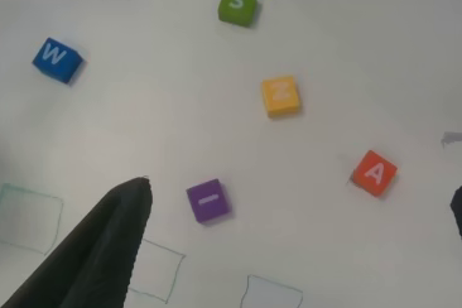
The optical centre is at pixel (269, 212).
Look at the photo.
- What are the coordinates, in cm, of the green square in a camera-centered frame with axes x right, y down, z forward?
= (-2.9, -19.2, 37.8)
